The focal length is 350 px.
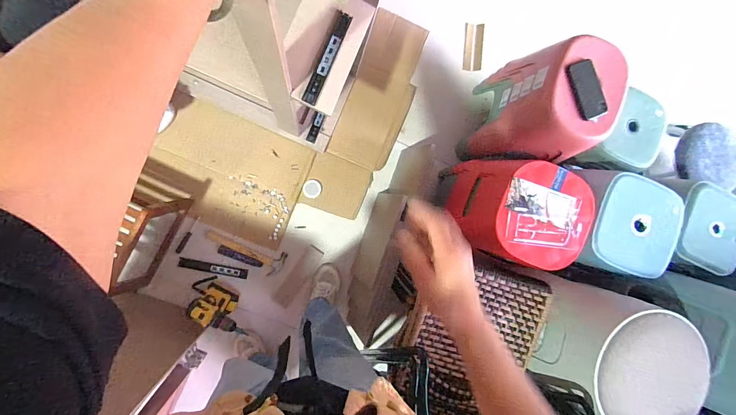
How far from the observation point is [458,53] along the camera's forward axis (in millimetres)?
1449

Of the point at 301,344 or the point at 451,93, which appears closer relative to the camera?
the point at 301,344

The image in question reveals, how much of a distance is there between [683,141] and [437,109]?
3.186 ft

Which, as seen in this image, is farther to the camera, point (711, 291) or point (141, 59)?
point (711, 291)

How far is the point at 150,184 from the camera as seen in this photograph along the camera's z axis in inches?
46.31

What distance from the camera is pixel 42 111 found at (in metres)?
0.159

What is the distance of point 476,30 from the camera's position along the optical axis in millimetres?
1397

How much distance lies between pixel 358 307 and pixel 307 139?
0.666 metres

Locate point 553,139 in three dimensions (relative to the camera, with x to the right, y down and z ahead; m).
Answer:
(0.536, -0.195, 1.002)

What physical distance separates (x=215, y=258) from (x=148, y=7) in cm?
115.1

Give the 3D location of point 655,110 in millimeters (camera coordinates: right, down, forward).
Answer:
(920, -309, 1112)

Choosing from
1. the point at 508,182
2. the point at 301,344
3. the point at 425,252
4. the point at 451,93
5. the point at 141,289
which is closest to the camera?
the point at 425,252

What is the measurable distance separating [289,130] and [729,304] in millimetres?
1389

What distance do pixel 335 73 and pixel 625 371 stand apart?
0.971 metres

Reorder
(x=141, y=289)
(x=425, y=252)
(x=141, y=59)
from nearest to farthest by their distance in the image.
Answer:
(x=141, y=59) < (x=425, y=252) < (x=141, y=289)

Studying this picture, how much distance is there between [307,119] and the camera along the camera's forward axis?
4.128 feet

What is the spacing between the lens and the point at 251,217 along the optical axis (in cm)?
125.2

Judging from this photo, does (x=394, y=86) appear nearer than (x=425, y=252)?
No

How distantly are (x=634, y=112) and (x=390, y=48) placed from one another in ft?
2.877

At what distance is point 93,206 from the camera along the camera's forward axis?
177 millimetres

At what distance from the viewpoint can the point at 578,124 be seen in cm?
94.6

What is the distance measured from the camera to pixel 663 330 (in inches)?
31.68

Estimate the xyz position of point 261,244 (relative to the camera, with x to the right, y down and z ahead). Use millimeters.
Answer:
(-385, 134, 1260)
